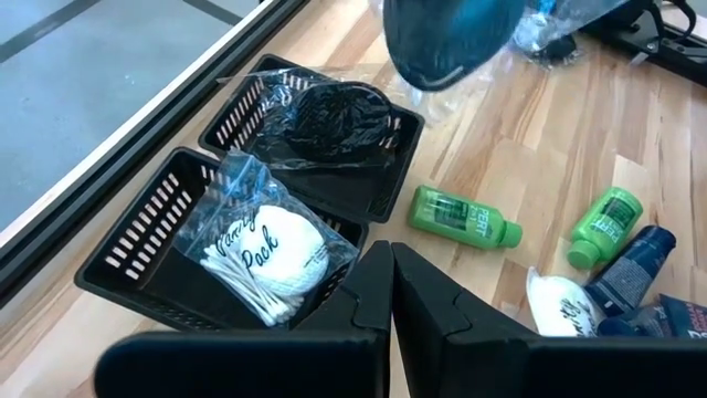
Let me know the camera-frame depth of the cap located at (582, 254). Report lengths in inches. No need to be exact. about 13 in
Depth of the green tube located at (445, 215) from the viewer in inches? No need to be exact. about 12 in
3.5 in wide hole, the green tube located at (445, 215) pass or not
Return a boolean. true
